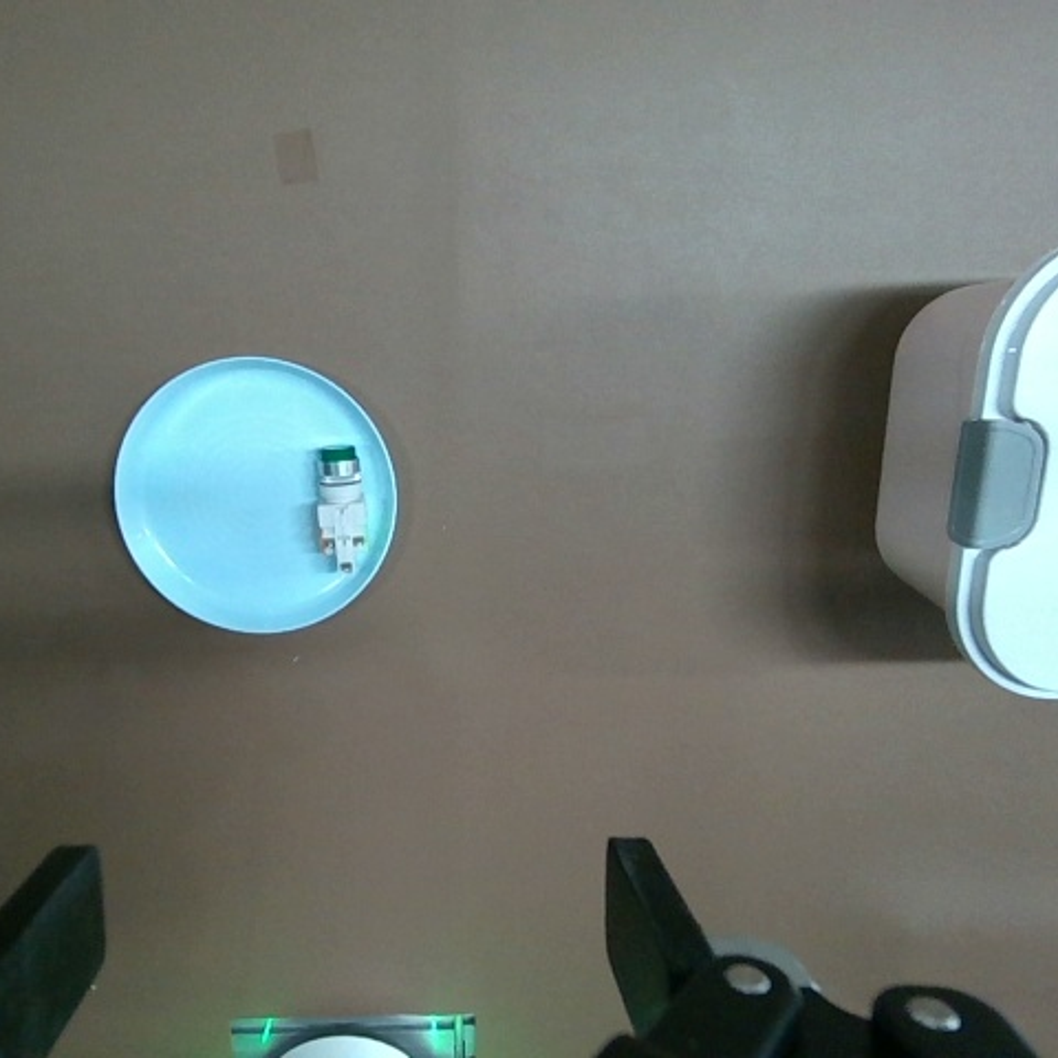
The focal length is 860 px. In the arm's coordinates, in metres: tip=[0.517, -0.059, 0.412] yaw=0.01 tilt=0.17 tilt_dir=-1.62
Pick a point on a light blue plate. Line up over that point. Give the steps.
Light blue plate: at (217, 461)
Where the gripper would land: (403, 468)
Offset right in the picture ~ -0.123 m
Offset up in the picture ~ 0.006 m
Picture right, in the arm's axes = (cos(yaw), sin(yaw)) = (cos(0.01), sin(0.01)) = (1.000, 0.010)
Picture up, in the arm's axes = (-sin(yaw), cos(yaw)) = (-0.010, 1.000)
Move = offset right * picture right + offset up * picture up = -0.123 * (1.000, 0.010) + 0.006 * (-0.010, 1.000) = (-0.123, 0.005) m
Goal = tip + move = (0.517, -0.059) + (-0.123, 0.005) = (0.394, -0.054) m
Distance to move = sqrt((-0.123)**2 + 0.005**2) = 0.123 m
Lined up already (within 0.02 m)? 0.123 >= 0.02, so no
